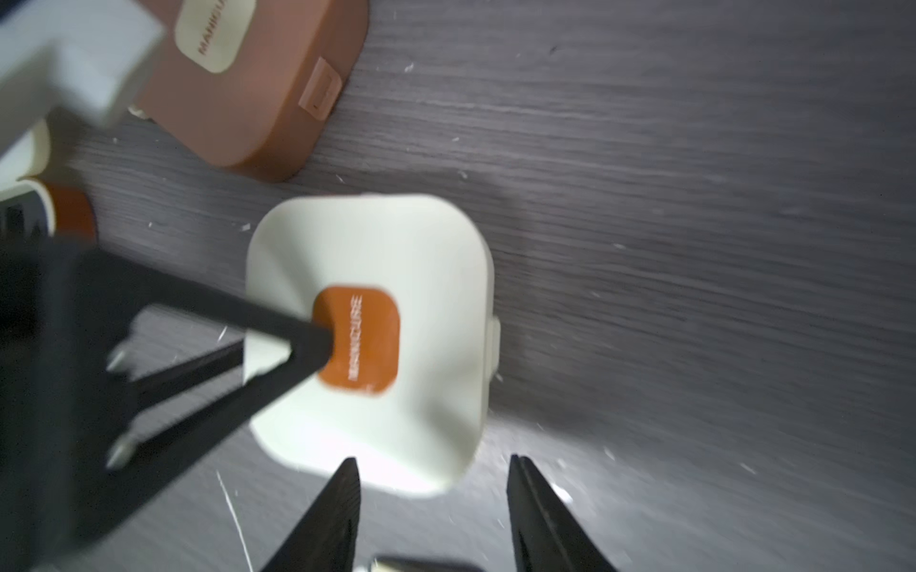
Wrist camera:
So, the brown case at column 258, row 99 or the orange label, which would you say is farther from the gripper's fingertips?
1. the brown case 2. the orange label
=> 1.
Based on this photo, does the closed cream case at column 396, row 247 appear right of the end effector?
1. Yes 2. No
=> 2.
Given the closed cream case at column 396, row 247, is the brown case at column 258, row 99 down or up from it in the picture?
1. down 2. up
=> 2.
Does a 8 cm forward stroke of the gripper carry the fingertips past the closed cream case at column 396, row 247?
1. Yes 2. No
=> 1.
